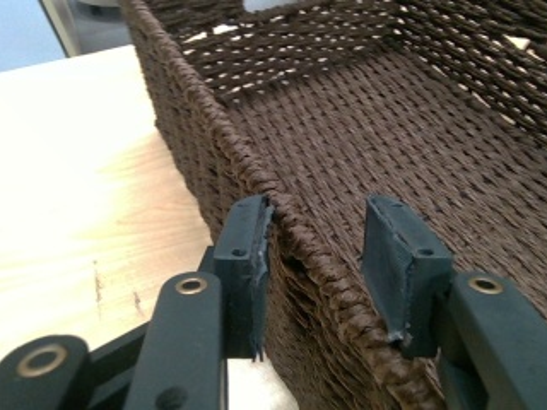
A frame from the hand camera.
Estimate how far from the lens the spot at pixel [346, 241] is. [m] It's roughly 0.224 m from the lens.
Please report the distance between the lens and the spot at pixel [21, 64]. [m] 1.247 m, roughly.
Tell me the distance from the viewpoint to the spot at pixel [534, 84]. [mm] About 274 mm.
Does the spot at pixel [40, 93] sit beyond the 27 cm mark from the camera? yep
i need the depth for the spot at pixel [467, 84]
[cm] The depth is 31.1 cm.
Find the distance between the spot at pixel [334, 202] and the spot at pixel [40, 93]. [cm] Straight line: 29.9 cm.
